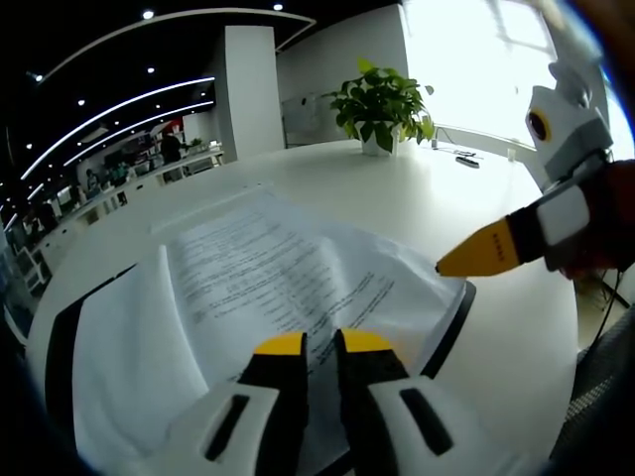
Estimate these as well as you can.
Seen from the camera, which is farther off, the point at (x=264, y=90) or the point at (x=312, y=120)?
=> The point at (x=312, y=120).
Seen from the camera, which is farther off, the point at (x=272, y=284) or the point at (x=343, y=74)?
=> The point at (x=343, y=74).
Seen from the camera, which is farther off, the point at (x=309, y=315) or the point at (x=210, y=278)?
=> The point at (x=210, y=278).
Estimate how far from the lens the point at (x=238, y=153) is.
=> 7.9 ft.
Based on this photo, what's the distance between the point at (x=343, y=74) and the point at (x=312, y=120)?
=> 2.9 ft.
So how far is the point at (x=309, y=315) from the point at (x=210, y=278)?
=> 0.3 ft.
